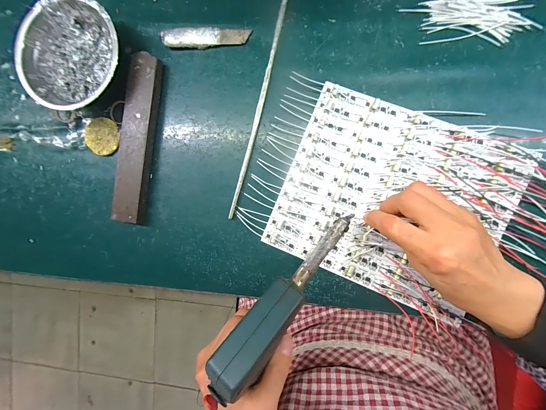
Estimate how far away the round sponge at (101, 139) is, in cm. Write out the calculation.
Endpoints: (102, 117), (102, 156)
Real size ~ 4.9 cm
Size in the image = 156 - 117 = 39 px
Focal length ~ 230 px
Depth = focal length * real size / size in the image = 230 * 4.9 / 39 = 28.9 cm
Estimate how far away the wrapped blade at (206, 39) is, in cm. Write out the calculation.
Endpoints: (161, 37), (249, 37)
Real size ~ 10.3 cm
Size in the image = 249 - 161 = 88 px
Depth = focal length * real size / size in the image = 230 * 10.3 / 88 = 26.9 cm
